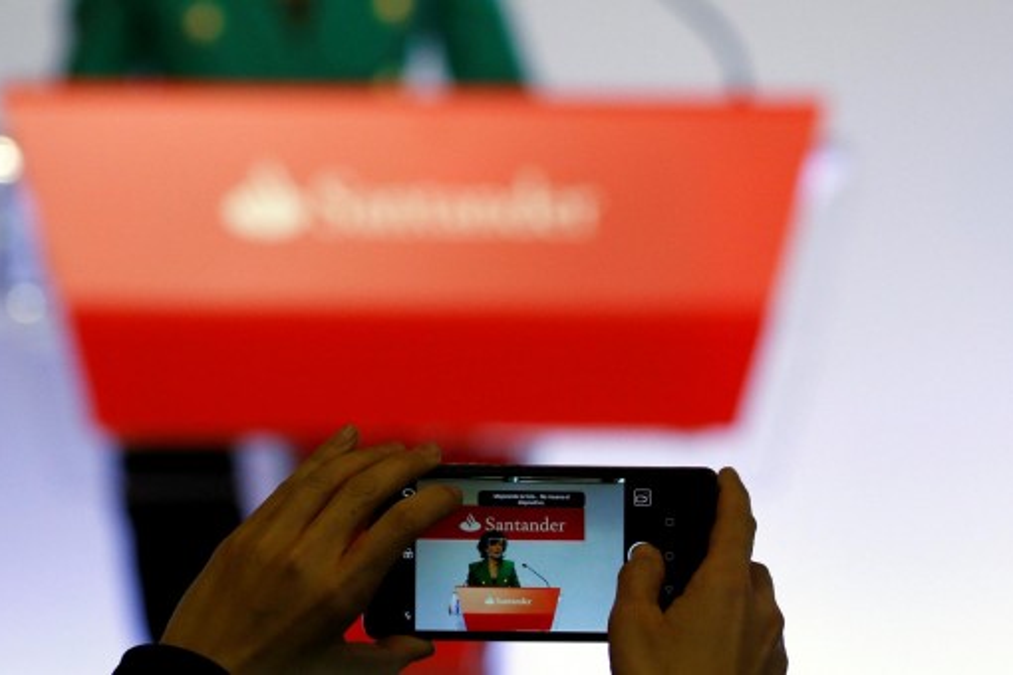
depth of the spot at pixel 503,495:
1.26 meters
spatial distance the spot at pixel 485,576 to the smartphone at 541,548:
0.03 meters
the smartphone distance from lens:
1.27 meters
depth of the spot at pixel 485,576:
1.26 meters
the spot at pixel 263,537 depth value:
1.13 meters
estimated depth of the spot at pixel 483,556:
1.27 meters
the spot at pixel 263,537–the spot at pixel 503,495 distance:
0.16 meters
